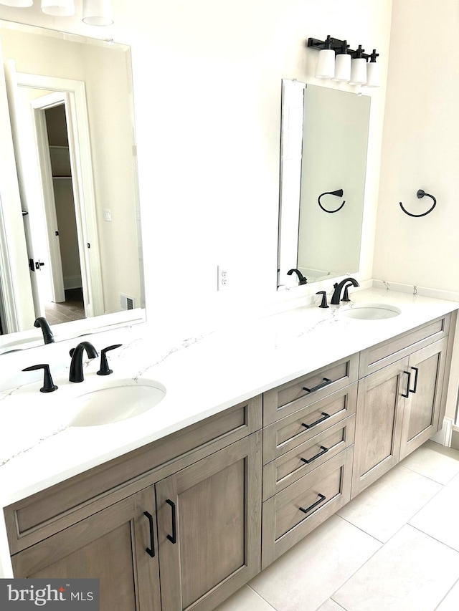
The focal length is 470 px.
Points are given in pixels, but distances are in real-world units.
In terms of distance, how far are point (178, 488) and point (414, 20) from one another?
2626 mm

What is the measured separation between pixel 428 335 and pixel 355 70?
140 centimetres

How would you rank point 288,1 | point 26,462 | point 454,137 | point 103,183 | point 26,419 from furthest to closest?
point 454,137, point 288,1, point 103,183, point 26,419, point 26,462

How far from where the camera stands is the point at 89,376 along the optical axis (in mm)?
1567

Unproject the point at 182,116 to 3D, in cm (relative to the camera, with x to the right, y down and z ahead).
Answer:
(-18, -72, 179)

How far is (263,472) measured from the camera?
164 cm

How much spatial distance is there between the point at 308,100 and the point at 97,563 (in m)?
2.08

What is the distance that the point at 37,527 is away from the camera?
3.56 ft

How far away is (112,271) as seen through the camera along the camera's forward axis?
174 centimetres

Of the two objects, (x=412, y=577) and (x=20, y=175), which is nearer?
(x=20, y=175)

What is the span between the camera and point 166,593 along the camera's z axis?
4.62 feet

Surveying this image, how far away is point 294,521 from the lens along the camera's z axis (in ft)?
6.04

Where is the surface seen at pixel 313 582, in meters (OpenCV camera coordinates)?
(0.33, 1.09, 1.84)

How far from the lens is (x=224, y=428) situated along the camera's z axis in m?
1.47

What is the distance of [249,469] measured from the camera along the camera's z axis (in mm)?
1574

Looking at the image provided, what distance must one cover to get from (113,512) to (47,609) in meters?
0.26

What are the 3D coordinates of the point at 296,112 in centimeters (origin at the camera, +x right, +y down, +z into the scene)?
(32, -91, 220)

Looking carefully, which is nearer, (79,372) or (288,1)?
(79,372)

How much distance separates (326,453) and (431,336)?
0.97 metres

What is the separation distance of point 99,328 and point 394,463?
167cm

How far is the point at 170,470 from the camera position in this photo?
1.33m

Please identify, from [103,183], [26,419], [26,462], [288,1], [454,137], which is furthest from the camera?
[454,137]

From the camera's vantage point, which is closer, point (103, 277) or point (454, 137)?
point (103, 277)
